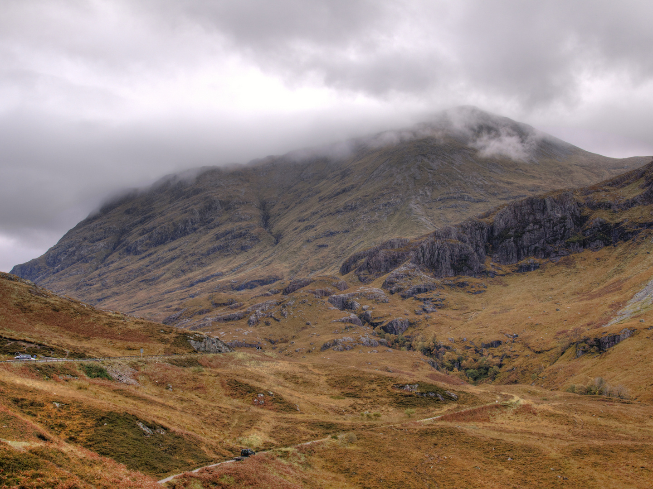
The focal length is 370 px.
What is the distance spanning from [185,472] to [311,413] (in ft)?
125

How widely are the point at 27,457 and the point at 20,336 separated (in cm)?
5894

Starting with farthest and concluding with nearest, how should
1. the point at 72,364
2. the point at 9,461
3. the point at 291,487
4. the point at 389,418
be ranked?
1. the point at 389,418
2. the point at 72,364
3. the point at 291,487
4. the point at 9,461

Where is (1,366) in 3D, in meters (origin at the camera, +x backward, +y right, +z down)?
(-47.04, -41.35, 15.46)

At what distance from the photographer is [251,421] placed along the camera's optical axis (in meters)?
58.3

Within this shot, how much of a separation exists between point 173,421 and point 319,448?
20.3 m

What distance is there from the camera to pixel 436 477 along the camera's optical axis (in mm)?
47757

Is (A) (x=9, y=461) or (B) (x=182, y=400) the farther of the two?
(B) (x=182, y=400)

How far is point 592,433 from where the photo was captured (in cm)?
6279

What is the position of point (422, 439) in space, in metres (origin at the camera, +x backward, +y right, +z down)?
(-60.06, 15.69, 31.98)

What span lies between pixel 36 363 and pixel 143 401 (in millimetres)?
16344

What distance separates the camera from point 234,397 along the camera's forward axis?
69380 millimetres

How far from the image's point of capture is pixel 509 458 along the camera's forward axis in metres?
53.5

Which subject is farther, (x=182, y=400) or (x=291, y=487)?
(x=182, y=400)

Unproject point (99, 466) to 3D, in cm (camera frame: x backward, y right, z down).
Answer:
(-2792, -1712, 1677)

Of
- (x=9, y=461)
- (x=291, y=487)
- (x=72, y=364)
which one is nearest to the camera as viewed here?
(x=9, y=461)

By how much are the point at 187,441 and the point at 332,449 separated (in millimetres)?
21109

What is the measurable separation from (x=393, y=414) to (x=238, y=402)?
30543mm

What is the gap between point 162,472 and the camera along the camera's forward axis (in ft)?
111

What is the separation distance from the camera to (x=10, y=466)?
2199 centimetres

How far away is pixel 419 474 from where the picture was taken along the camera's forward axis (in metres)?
48.2

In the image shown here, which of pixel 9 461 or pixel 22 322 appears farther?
pixel 22 322

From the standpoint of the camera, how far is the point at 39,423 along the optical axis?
3409cm
